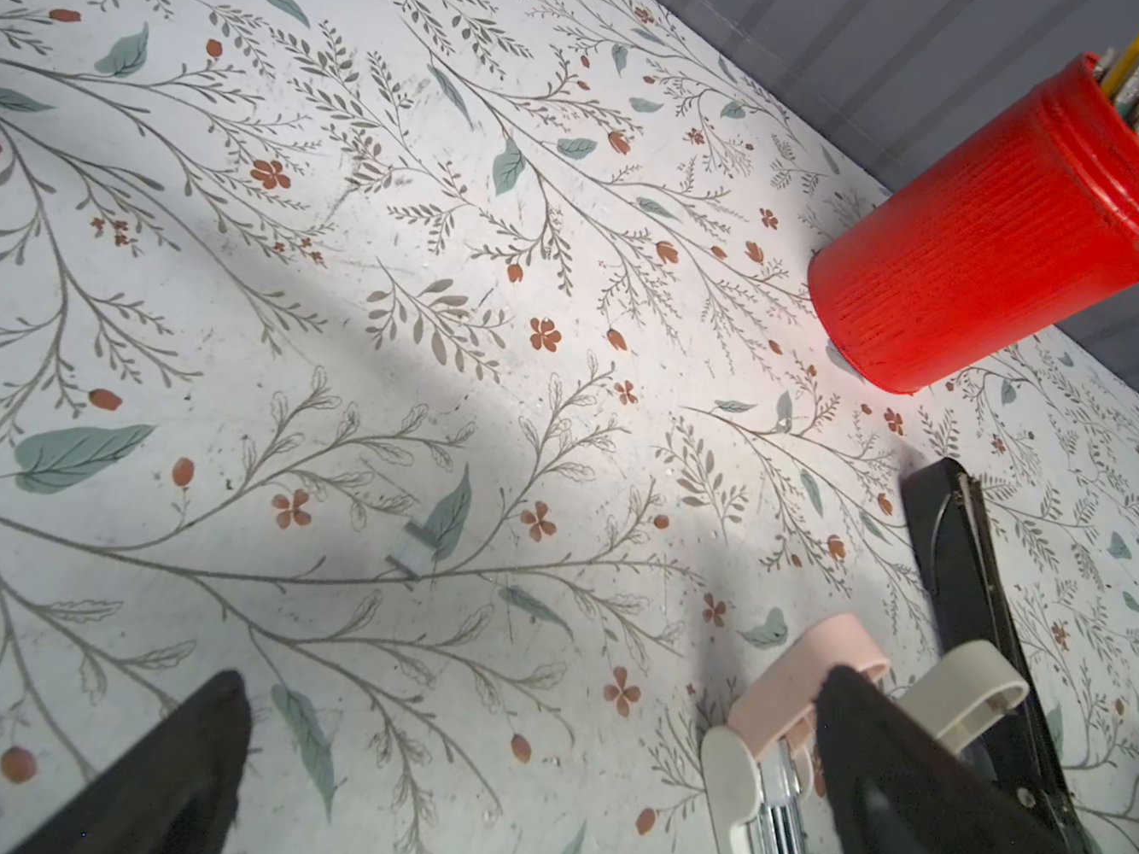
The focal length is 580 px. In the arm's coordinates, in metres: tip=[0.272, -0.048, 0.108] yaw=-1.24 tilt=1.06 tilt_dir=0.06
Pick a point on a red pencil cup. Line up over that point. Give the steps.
Red pencil cup: pixel (1046, 217)
Where the gripper would land: (386, 723)
Gap right in the picture ≈ 0.254 m
Gap up in the picture ≈ 0.185 m
Picture right, in the arm's axes = (cos(yaw), sin(yaw)) = (cos(-1.24), sin(-1.24)) = (0.325, -0.946)
Picture up, in the arm's axes = (-sin(yaw), cos(yaw)) = (0.946, 0.325)
Move = gap right * picture right + gap up * picture up = 0.254 * (0.325, -0.946) + 0.185 * (0.946, 0.325) = (0.258, -0.180) m
New position = tip + move = (0.272, -0.048) + (0.258, -0.180) = (0.530, -0.228) m
Length of the move = sqrt(0.258^2 + (-0.180)^2) = 0.315 m
Lined up before the move (within 0.02 m)? 0.315 >= 0.02, so no
